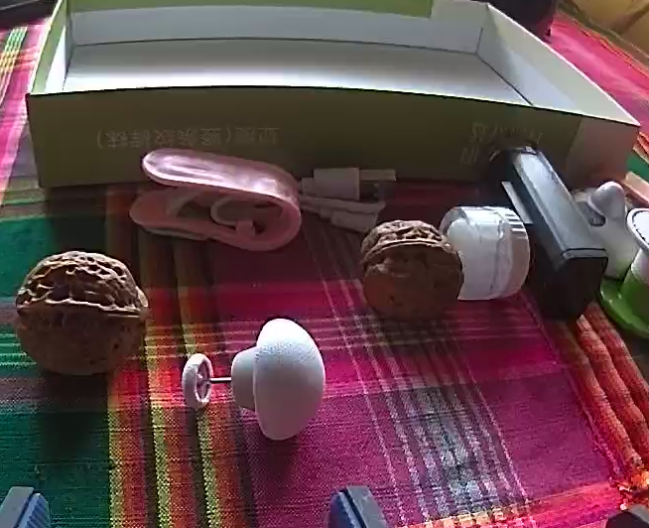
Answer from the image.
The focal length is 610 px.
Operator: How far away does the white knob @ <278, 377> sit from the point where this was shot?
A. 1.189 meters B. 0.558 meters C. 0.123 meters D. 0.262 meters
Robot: C
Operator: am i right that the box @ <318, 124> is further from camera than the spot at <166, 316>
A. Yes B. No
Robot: A
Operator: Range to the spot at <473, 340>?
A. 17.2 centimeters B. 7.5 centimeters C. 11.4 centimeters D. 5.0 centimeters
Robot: A
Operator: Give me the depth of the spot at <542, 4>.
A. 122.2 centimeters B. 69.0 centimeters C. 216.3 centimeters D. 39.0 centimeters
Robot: D
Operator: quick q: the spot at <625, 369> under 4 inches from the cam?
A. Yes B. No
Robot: B
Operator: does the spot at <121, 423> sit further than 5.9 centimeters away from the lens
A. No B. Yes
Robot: B
